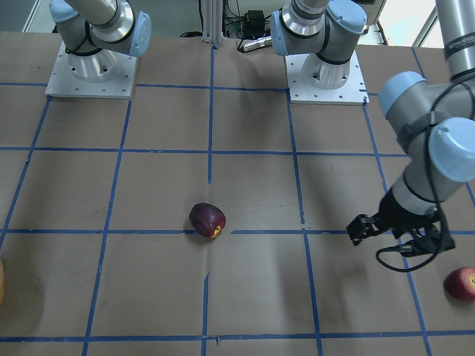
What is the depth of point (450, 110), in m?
0.511
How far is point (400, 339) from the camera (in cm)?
74.9
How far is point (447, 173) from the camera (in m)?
0.456
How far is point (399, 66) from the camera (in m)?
1.184
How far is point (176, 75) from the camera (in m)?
1.109
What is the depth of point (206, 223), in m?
0.794
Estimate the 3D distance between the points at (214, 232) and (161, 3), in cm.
207.6
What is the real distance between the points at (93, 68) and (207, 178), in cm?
49.2
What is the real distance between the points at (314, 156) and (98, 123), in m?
0.630
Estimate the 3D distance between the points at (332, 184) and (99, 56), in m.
0.771
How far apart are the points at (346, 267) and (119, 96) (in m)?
0.805
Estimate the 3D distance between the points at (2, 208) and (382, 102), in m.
0.894
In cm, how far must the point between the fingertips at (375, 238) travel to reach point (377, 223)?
10.5
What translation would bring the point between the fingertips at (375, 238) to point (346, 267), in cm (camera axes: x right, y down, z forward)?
-2.2, 9.0, 11.6
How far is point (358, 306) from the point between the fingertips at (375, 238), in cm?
18.1
